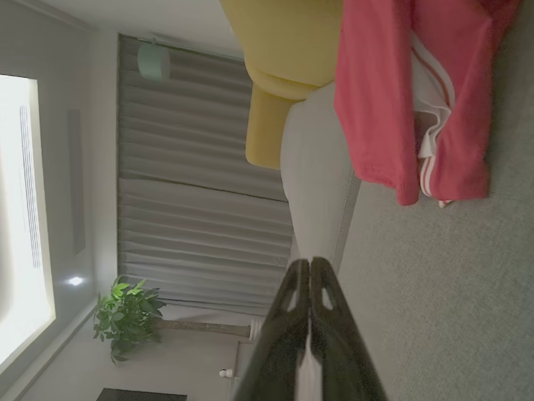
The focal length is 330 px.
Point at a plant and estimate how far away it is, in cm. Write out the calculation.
Position in the image: (128, 313)
Opposite edges: (123, 361), (133, 287)
Apparent size = sqrt((133 - 123)**2 + (361 - 287)**2) = 75 px
True size ~ 76.1 cm
Depth = focal length * true size / apparent size = 330 * 76.1 / 75 = 334.8 cm
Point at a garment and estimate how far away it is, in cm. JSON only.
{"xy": [455, 9], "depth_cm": 16.9}
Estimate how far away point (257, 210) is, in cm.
403.2
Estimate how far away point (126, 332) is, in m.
3.389
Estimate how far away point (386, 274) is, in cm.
29.1
